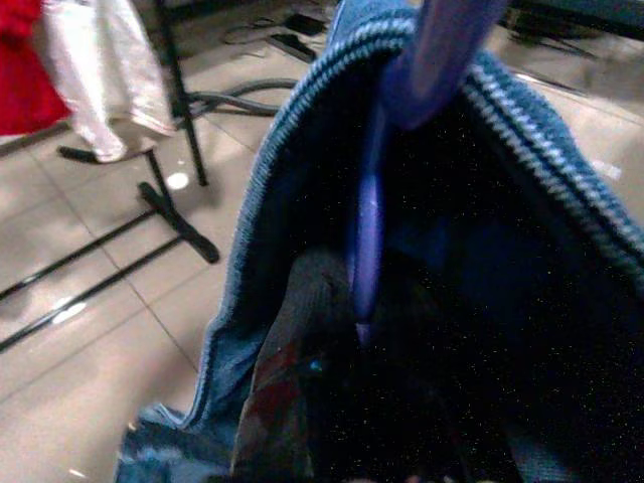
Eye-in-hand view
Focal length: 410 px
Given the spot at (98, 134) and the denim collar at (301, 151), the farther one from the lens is the spot at (98, 134).
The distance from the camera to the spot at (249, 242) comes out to 8.2 centimetres.
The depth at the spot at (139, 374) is 84.1 centimetres.
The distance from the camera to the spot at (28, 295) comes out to 97.7 centimetres.
